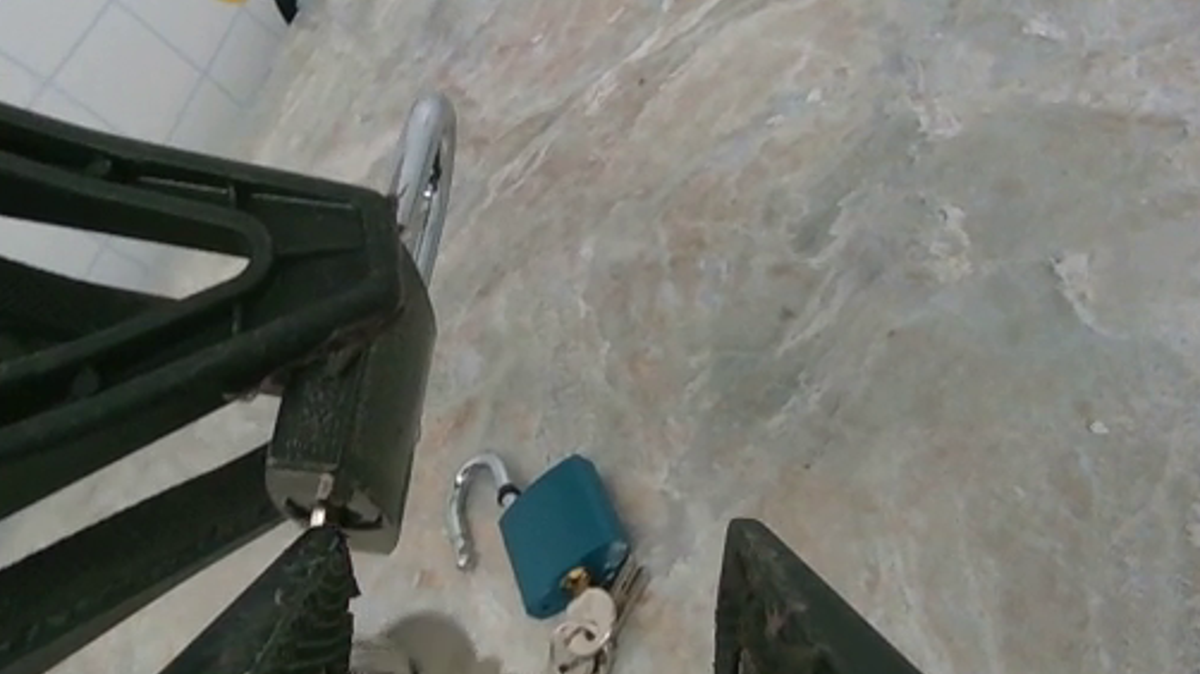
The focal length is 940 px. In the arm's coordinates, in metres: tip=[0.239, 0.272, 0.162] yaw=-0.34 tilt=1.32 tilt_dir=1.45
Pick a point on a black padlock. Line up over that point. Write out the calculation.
Black padlock: at (357, 419)
Going straight down, the gripper lands: below the picture
Offset right in the picture ≈ -0.006 m
Offset up in the picture ≈ 0.012 m
Picture right, in the arm's axes = (cos(yaw), sin(yaw)) = (cos(-0.34), sin(-0.34)) = (0.943, -0.333)
Picture up, in the arm's axes = (-sin(yaw), cos(yaw)) = (0.333, 0.943)
Move = offset right * picture right + offset up * picture up = -0.006 * (0.943, -0.333) + 0.012 * (0.333, 0.943) = (-0.002, 0.013) m
Target = tip + move = (0.239, 0.272) + (-0.002, 0.013) = (0.237, 0.285) m
Length of the move = sqrt((-0.002)^2 + 0.013^2) = 0.013 m
Lined up before moving (within 0.02 m)? 0.013 < 0.02, so yes
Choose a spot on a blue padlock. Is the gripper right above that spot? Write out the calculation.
Blue padlock: at (560, 529)
Going straight down, the gripper lands: below the picture
Offset right in the picture ≈ -0.102 m
Offset up in the picture ≈ 0.091 m
Picture right, in the arm's axes = (cos(yaw), sin(yaw)) = (cos(-0.34), sin(-0.34)) = (0.943, -0.333)
Picture up, in the arm's axes = (-sin(yaw), cos(yaw)) = (0.333, 0.943)
Move = offset right * picture right + offset up * picture up = -0.102 * (0.943, -0.333) + 0.091 * (0.333, 0.943) = (-0.066, 0.120) m
Target = tip + move = (0.239, 0.272) + (-0.066, 0.120) = (0.173, 0.392) m
Length of the move = sqrt((-0.066)^2 + 0.120^2) = 0.137 m
Lined up (within 0.02 m)? 0.137 >= 0.02, so no
